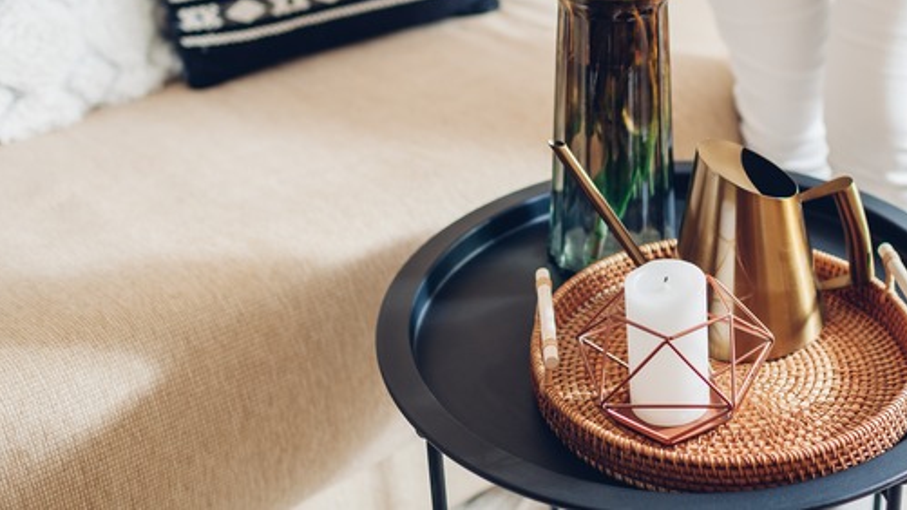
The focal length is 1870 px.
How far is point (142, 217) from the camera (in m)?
1.824
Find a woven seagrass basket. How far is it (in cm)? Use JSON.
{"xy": [773, 411], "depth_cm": 143.9}
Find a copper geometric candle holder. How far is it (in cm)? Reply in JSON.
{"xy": [717, 378], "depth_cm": 146.6}
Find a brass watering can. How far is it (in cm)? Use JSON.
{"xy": [766, 241], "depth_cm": 145.6}
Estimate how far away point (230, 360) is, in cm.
168.5
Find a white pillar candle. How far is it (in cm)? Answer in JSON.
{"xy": [668, 317], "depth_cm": 136.9}
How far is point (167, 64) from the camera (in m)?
2.147
